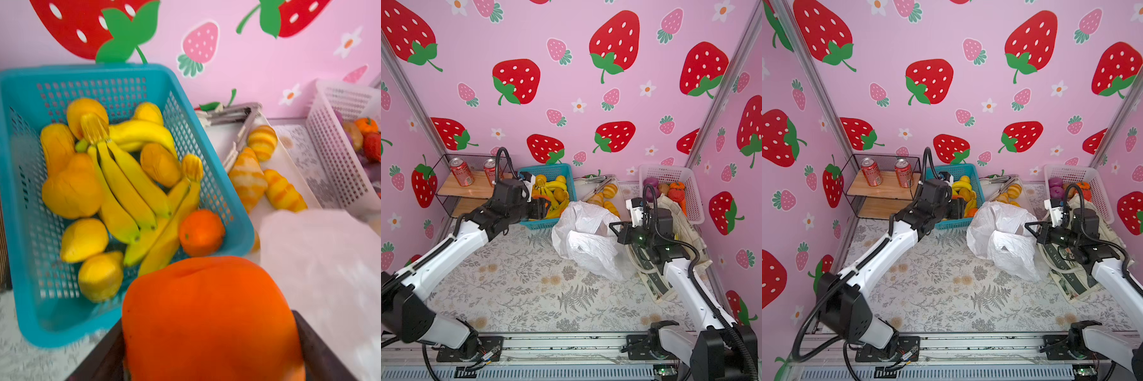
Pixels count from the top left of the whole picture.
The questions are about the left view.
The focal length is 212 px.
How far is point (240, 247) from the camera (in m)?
0.278
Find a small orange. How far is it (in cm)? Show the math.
Location: (201, 232)
Edges: (180, 243), (222, 223)
Size in the image = sqrt((222 - 180)^2 + (243 - 223)^2) = 47 px
Real size: about 6.6 cm
Distance = focal length * real size / size in the image = 212 * 6.6 / 47 = 29.8 cm
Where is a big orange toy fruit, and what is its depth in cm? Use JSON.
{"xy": [206, 297], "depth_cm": 8.3}
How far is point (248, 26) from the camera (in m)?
0.384
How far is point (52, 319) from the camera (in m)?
0.210
